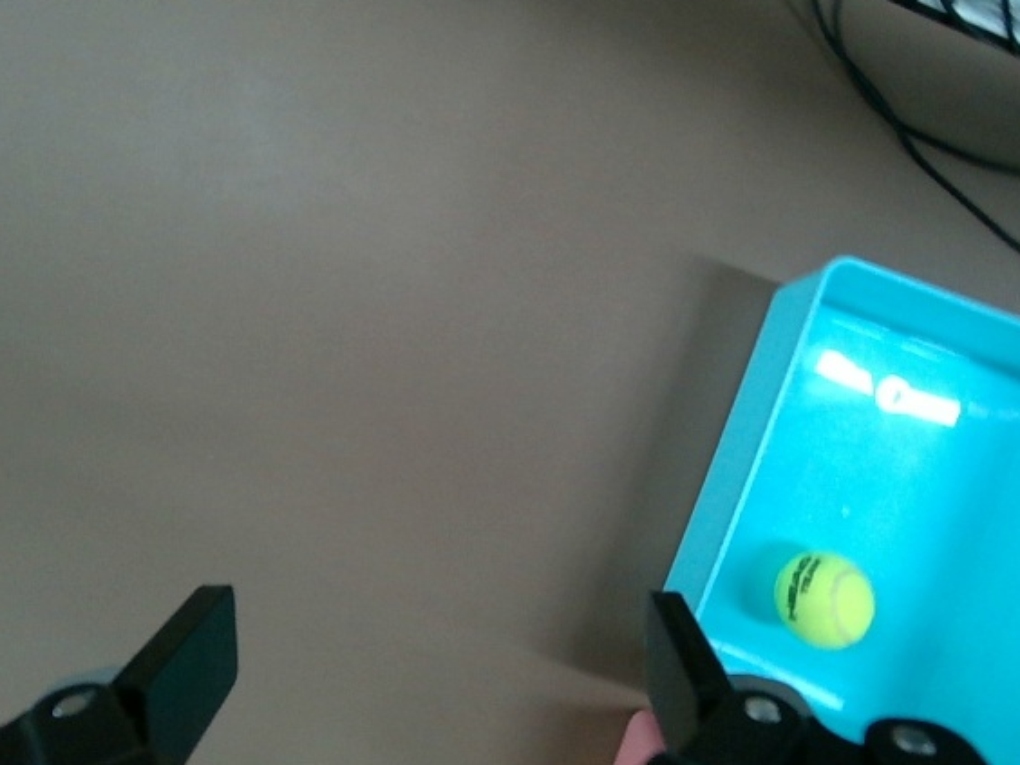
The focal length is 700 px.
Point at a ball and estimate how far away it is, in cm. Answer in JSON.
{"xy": [823, 597], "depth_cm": 48.1}
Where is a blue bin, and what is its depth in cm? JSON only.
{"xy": [896, 434], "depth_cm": 53.3}
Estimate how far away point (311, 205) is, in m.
0.529
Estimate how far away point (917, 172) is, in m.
0.523
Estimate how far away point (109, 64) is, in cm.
52.7
